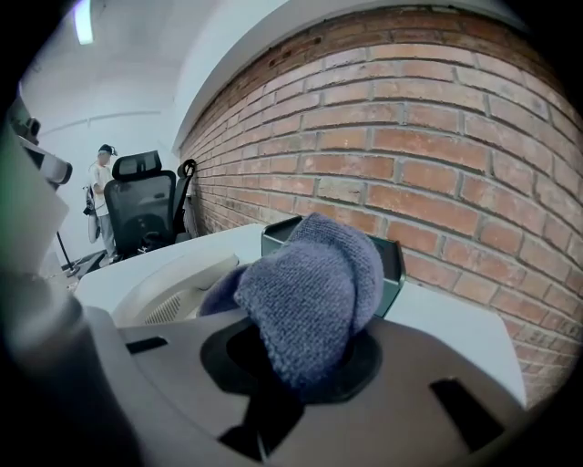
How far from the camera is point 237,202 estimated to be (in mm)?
624

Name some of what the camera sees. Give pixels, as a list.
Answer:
- soft blue-grey knitted cloth (310, 282)

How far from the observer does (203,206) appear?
1.050 meters

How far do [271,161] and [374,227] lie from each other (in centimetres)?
36.8

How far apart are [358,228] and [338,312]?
0.876ft

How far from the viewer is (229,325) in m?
0.063

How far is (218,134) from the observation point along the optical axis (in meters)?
0.633

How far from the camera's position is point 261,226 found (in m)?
0.511

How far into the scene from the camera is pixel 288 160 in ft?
1.231

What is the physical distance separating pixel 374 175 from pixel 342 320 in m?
0.280

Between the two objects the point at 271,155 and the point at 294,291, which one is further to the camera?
the point at 271,155

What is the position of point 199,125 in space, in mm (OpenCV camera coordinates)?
(-793, -899, 829)

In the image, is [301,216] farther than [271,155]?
No

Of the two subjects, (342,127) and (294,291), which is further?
(342,127)

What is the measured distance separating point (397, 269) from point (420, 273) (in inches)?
5.19

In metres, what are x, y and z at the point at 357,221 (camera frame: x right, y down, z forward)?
(0.139, -0.028, 0.293)

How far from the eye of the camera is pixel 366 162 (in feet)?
0.813

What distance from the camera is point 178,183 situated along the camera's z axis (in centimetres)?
92.6
